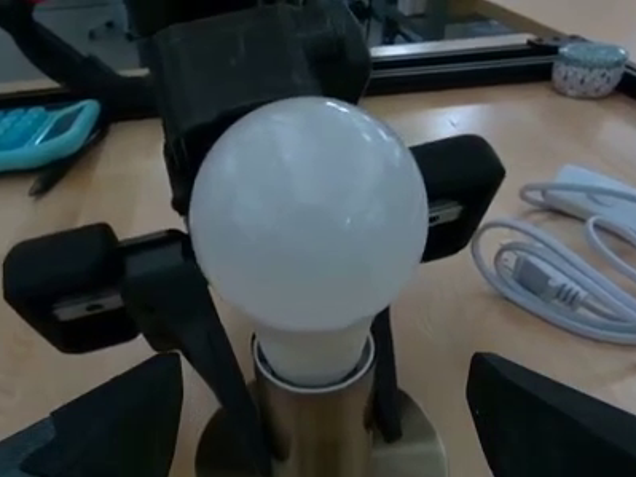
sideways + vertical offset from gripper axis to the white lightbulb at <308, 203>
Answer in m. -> Left by 0.004 meters, then up by 0.035 meters.
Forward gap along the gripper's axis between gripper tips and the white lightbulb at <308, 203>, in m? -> 0.006 meters.
